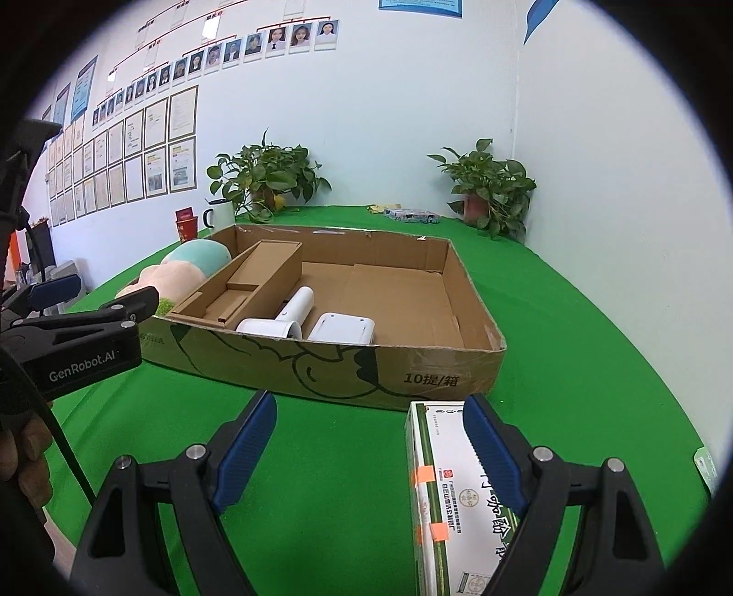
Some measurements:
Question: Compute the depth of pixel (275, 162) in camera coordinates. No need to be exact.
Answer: Looks like 94 cm.

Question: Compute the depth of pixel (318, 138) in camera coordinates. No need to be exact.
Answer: Looks like 107 cm.

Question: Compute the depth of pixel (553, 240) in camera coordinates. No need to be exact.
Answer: Looks like 72 cm.

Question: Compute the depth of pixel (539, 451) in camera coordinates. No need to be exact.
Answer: Looks like 7 cm.

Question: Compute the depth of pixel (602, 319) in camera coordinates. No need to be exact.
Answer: Looks like 45 cm.

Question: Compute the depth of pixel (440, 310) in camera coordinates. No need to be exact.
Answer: Looks like 40 cm.

